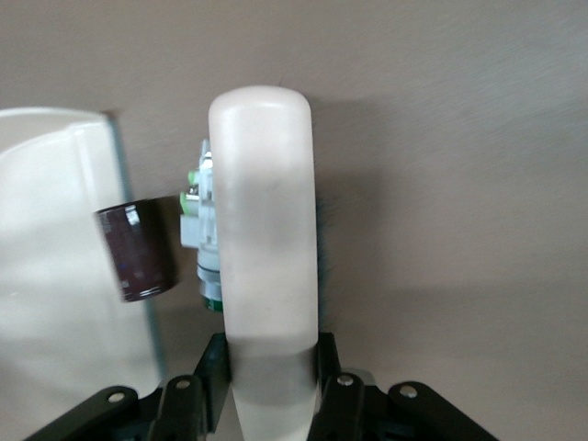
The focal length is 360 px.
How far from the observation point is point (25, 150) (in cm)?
20.6

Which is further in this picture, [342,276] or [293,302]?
[342,276]

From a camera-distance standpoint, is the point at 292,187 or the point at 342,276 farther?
the point at 342,276

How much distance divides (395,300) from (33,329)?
23.0cm

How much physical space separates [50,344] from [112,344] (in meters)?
0.048

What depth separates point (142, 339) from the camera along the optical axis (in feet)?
0.707

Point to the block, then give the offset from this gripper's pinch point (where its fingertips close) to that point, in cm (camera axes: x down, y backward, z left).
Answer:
(138, 250), offset (-4.5, -1.4, 6.9)

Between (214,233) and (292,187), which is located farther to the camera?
(214,233)

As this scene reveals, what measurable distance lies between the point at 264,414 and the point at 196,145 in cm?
13.3

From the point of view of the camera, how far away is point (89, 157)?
7.79 inches

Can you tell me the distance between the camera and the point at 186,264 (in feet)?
0.657

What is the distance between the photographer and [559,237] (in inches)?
6.12

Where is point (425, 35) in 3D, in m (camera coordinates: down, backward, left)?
(-0.080, -0.152, -0.056)

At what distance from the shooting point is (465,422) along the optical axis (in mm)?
94

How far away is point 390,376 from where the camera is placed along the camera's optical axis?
0.618 ft

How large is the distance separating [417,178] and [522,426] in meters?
0.136

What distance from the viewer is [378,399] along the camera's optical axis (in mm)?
113

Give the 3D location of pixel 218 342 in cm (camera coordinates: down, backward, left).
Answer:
(5.0, -14.8, 3.3)
